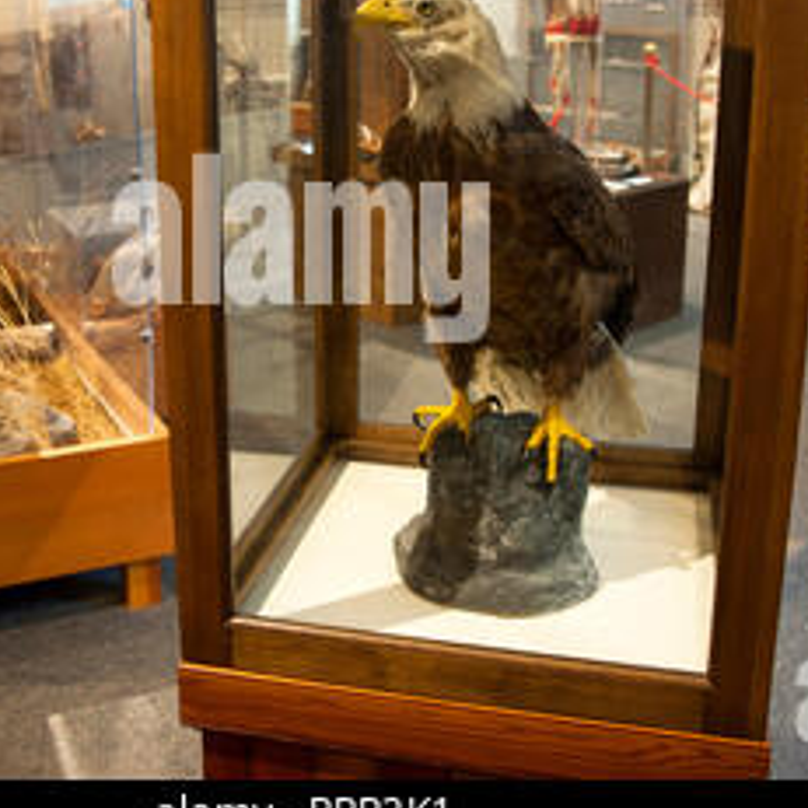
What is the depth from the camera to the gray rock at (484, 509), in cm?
140.9
